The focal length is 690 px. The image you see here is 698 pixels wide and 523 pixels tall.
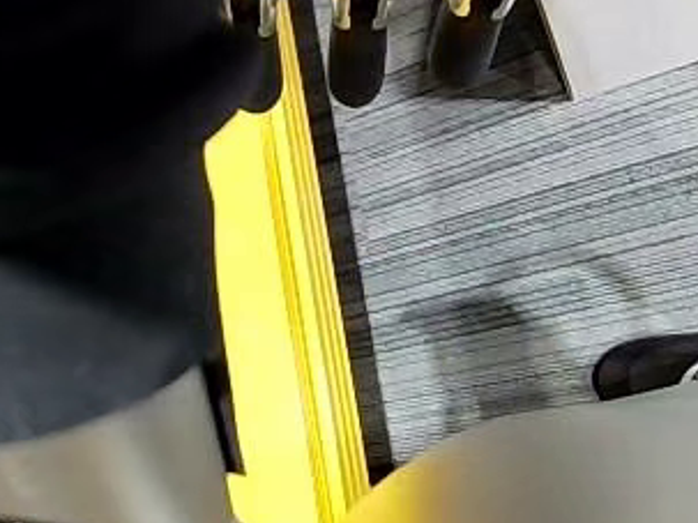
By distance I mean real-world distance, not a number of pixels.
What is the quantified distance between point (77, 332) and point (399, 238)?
1.823 ft

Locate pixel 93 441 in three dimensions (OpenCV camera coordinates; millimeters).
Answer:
(-24, 17, 65)

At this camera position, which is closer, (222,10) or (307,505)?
(222,10)

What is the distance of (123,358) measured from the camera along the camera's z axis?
0.064m

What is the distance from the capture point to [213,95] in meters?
0.061

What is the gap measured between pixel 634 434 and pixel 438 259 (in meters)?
0.467

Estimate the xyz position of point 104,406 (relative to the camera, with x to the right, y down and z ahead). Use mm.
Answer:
(-23, 14, 65)

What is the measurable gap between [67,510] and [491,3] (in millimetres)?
118

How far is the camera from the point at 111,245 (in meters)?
0.059

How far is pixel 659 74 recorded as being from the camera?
531 mm

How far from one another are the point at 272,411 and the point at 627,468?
0.320 meters

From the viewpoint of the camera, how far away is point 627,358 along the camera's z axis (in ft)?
1.745

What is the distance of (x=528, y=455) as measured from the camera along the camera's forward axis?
0.407 ft

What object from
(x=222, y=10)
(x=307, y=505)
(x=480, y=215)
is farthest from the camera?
(x=480, y=215)

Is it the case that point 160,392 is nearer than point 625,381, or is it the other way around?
point 160,392

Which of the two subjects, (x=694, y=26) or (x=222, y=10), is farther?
(x=694, y=26)

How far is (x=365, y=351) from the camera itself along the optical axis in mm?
622

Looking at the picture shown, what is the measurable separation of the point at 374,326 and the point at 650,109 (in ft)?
0.928

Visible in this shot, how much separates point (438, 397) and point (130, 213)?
0.555 meters

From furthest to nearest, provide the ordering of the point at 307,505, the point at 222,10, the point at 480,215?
1. the point at 480,215
2. the point at 307,505
3. the point at 222,10

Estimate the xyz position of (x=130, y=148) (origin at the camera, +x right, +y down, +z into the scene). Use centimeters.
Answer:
(-1.8, -0.9, 5.6)

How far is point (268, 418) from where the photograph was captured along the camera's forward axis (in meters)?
0.422

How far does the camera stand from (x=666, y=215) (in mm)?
523
